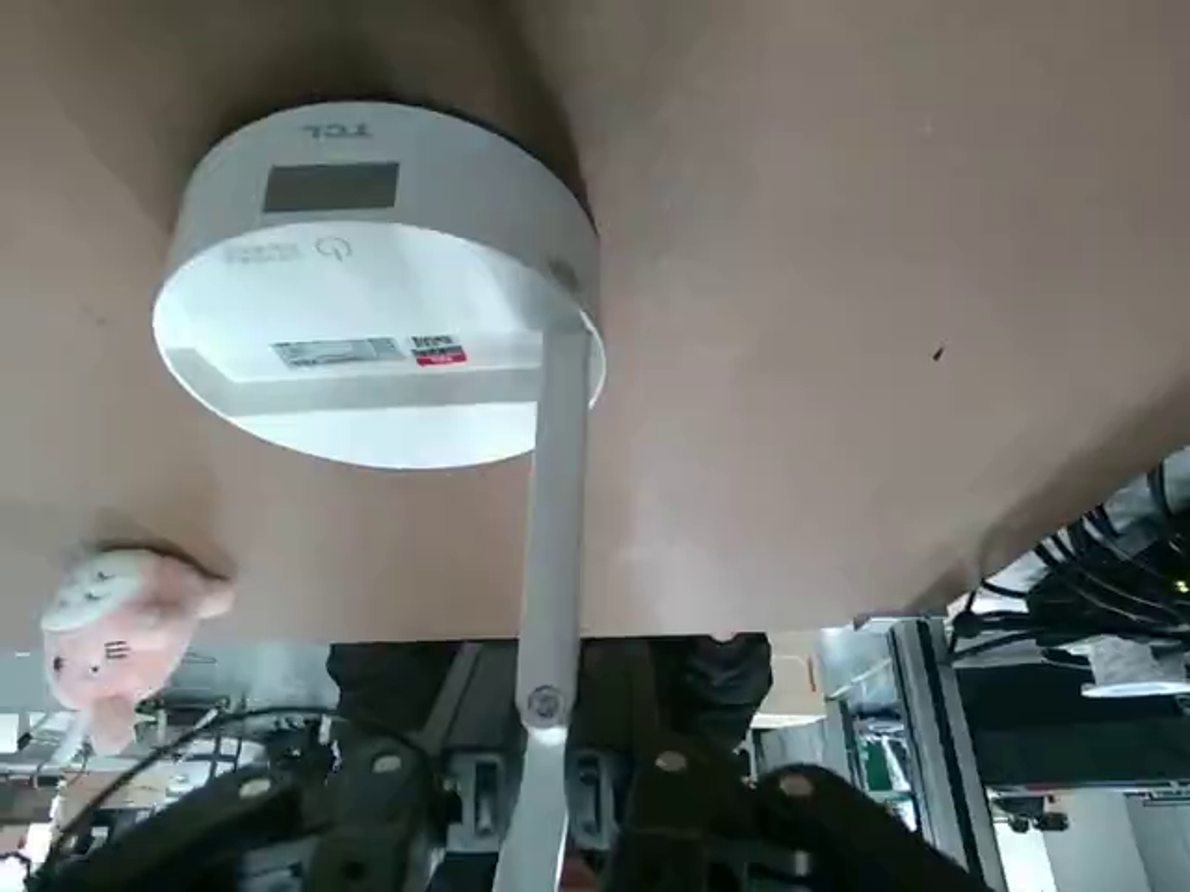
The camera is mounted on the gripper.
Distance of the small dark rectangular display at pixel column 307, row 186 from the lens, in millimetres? It's roughly 152 millimetres from the lens.
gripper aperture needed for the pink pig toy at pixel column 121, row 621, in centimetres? I'd put it at 7.7 centimetres.
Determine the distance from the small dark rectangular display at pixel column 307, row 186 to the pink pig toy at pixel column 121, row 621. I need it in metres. About 0.352 metres.
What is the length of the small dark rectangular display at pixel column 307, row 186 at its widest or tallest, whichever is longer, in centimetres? About 2.8 centimetres, I think.
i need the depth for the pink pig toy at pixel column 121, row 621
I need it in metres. Its depth is about 0.396 metres.
